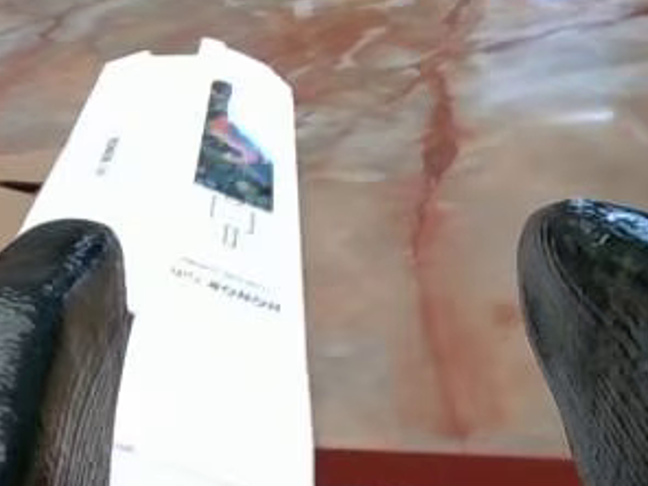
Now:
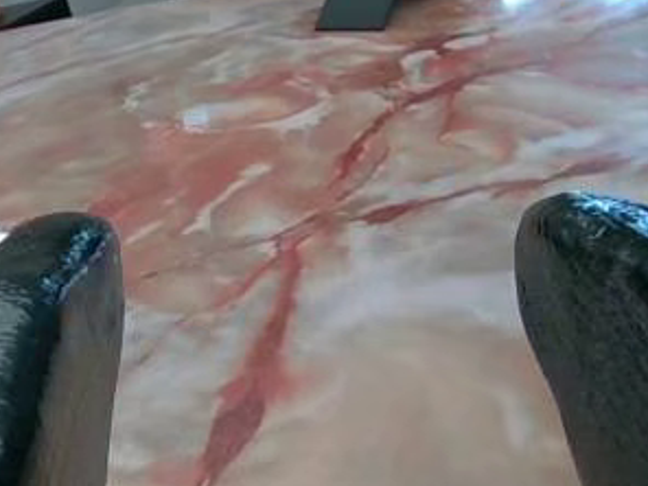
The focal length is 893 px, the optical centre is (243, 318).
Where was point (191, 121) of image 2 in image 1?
[299, 9]
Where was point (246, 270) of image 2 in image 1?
[402, 85]
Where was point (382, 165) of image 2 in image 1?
[480, 23]
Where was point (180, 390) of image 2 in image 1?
[388, 146]
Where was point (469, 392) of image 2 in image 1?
[610, 126]
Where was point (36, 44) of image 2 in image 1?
out of view
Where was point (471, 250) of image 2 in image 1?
[579, 60]
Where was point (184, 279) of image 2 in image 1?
[354, 93]
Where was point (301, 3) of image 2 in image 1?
out of view
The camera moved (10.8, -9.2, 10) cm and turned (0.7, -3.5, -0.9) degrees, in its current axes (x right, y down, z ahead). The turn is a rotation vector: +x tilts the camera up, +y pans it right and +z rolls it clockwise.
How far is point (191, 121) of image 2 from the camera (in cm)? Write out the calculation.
Match in image 1: (299, 9)
Lens distortion: small
With the camera's turn undone = (299, 9) rotated by (-0.7, 3.5, 0.9) degrees = (358, 21)
Parallax in x = 358 - 191 = 167 px
Pixels from centre = 358 - 243 = 115 px
Depth = (focal length * move right - pixels from centre * move ahead) / parallax = (893 * 10.8 - 115 * 10) / 167 = (9644.4 - 1150) / 167 = 8494.4 / 167 = 50.9 cm
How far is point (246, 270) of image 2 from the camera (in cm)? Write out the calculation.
Match in image 1: (402, 85)
Lens distortion: small
With the camera's turn undone = (402, 85) rotated by (-0.7, 3.5, 0.9) degrees = (462, 97)
Parallax in x = 462 - 246 = 216 px
Pixels from centre = 462 - 243 = 219 px
Depth = (focal length * move right - pixels from centre * move ahead) / parallax = (893 * 10.8 - 219 * 10) / 216 = (9644.4 - 2190) / 216 = 7454.4 / 216 = 34.5 cm
